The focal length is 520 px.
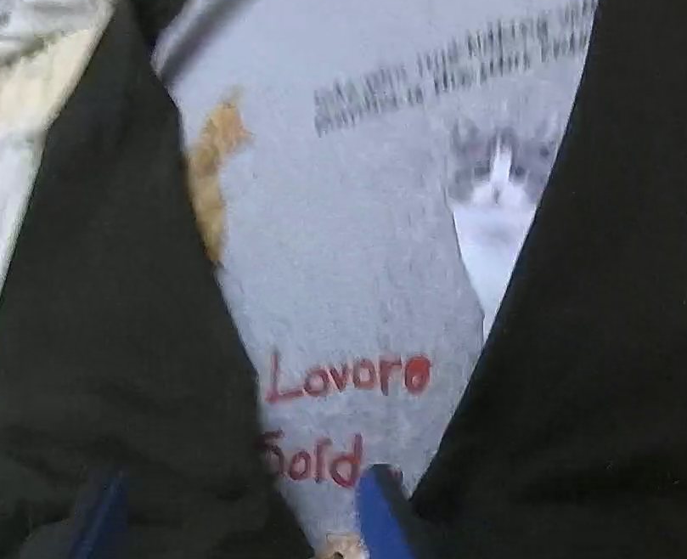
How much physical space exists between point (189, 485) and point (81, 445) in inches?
2.98

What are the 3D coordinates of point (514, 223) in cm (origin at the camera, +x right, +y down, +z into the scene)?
(3.9, -1.3, 11.5)

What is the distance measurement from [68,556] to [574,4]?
16.7 cm

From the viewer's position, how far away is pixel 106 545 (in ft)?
0.268

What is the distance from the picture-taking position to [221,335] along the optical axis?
0.159 metres

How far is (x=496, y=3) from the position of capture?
130 mm

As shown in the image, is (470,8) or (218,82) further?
(218,82)

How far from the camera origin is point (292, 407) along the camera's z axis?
0.449 feet

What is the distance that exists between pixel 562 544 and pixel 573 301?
4.8cm

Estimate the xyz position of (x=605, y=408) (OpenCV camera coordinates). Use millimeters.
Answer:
(52, 23, 91)

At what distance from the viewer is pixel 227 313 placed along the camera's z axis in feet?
0.526

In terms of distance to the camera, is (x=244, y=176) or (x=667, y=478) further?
(x=244, y=176)

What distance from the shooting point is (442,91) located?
135 millimetres

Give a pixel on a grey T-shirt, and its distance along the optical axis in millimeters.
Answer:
[372,297], 132 millimeters

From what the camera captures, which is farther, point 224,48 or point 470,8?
point 224,48

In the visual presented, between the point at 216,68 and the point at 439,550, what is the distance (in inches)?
7.71

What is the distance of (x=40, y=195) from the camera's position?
0.861 feet

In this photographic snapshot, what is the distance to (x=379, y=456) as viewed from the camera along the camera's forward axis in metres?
0.119
